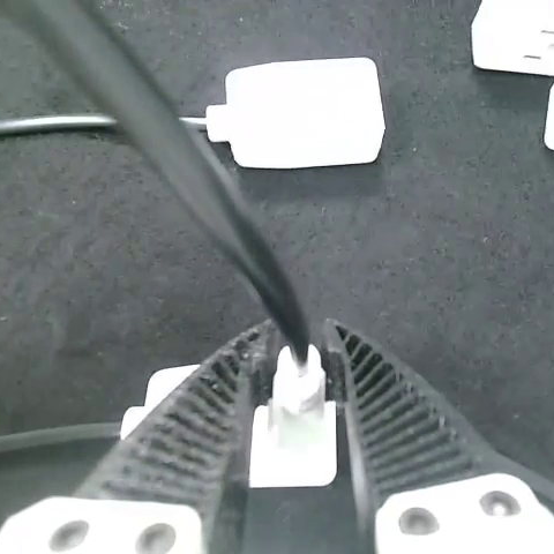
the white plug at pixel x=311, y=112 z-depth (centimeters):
16.3
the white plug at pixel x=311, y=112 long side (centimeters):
5.6
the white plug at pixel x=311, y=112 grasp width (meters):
0.032
